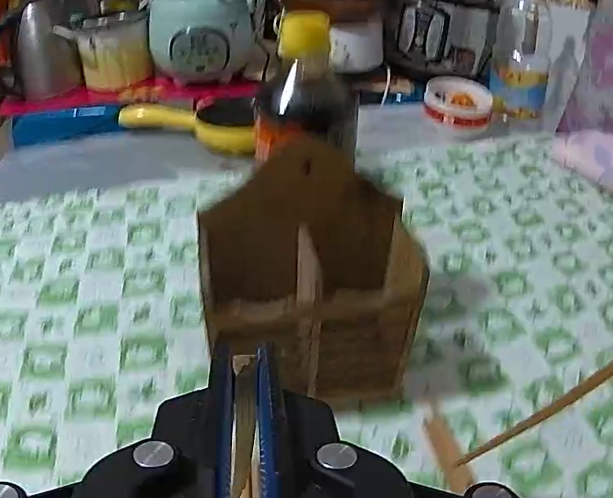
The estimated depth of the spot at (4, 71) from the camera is 892 mm.
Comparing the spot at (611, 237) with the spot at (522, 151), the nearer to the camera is the spot at (611, 237).
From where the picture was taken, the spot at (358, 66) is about 953 mm away.
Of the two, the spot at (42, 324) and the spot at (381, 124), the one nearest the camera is the spot at (42, 324).
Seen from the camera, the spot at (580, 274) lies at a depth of 518 mm.
